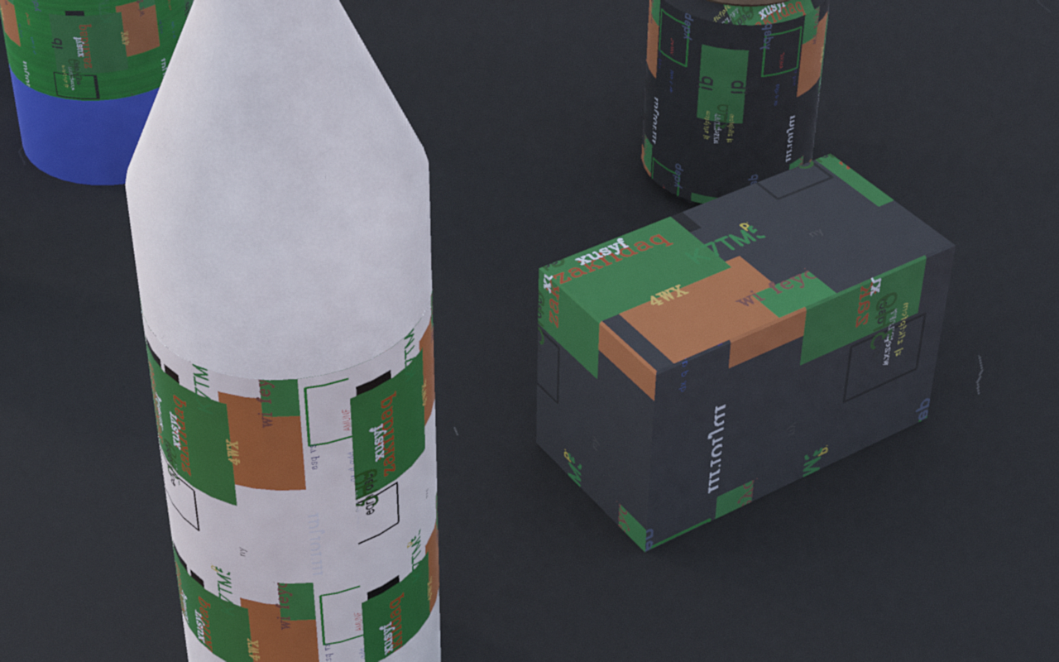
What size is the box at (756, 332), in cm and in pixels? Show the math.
True size ≈ 15.3 cm
Edge pixels: (536, 436), (949, 241)
Size in the image = √((949 − 536)² + (436 − 241)²) = 457 px
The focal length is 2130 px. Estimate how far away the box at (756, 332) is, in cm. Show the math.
Depth = focal length × true size / size in the image = 2130 × 15.3 / 457 = 71.3 cm
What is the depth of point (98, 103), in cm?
83.0
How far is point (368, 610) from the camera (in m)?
0.588
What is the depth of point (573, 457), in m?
0.714
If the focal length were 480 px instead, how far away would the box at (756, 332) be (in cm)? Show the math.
Depth = focal length × true size / size in the image = 480 × 15.3 / 457 = 16.1 cm
